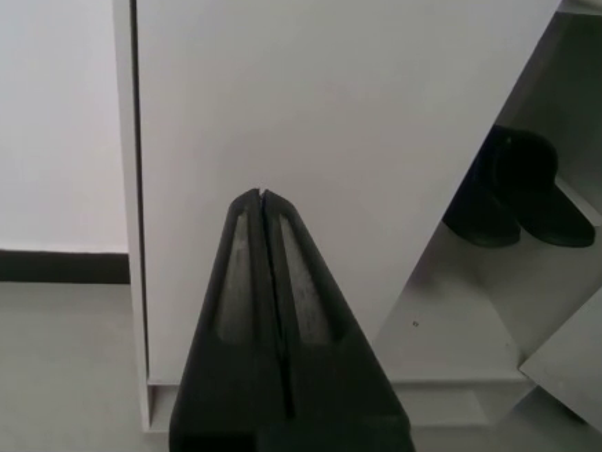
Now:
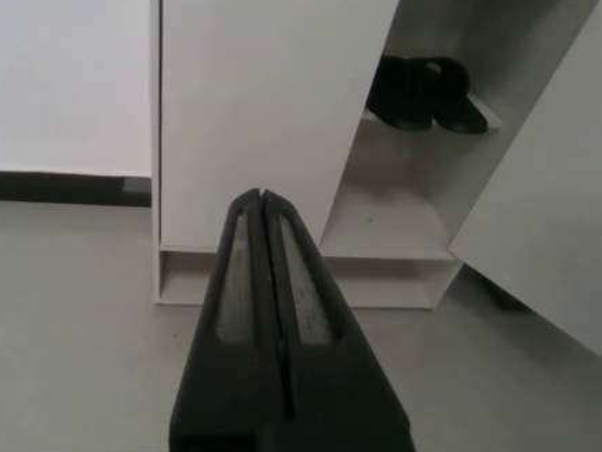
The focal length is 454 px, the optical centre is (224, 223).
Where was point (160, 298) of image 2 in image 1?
[150, 428]
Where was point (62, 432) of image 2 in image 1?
out of view
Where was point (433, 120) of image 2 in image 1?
[520, 229]
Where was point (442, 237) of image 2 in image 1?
[509, 348]
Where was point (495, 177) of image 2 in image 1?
[599, 297]
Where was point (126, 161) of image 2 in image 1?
[100, 235]
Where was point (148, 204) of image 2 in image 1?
[135, 284]
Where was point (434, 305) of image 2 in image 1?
[493, 423]
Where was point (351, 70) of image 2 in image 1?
[423, 189]
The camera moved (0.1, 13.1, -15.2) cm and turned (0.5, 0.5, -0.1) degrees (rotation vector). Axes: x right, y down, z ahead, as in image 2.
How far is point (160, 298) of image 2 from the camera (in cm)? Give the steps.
Match in image 1: (150, 428)
Lens distortion: small
With the camera's turn undone = (150, 428) rotated by (-0.5, -0.5, 0.1) degrees = (145, 433)
Parallax in y = 433 - 298 = 135 px
Pixels from centre = 433 - 223 = 210 px
Depth = (focal length × move down - pixels from centre × move ahead) / parallax = (454 × 13.1 - 210 × (-15.2)) / 135 = (5947.4 - (-3192)) / 135 = 9139.4 / 135 = 67.7 cm
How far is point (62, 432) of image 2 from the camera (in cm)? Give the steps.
Match in image 1: out of view, so can't triangulate
Depth by eye ≈ 54.4 cm
